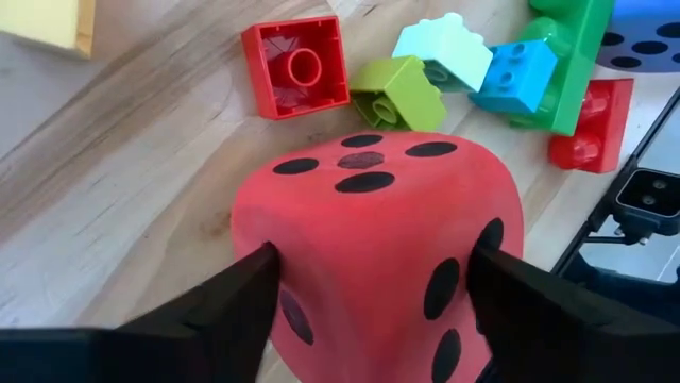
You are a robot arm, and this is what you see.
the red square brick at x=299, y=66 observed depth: 129 millimeters
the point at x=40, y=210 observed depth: 114 millimeters
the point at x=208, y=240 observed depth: 144 millimeters
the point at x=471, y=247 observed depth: 95 millimeters
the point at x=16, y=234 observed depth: 112 millimeters
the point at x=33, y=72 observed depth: 104 millimeters
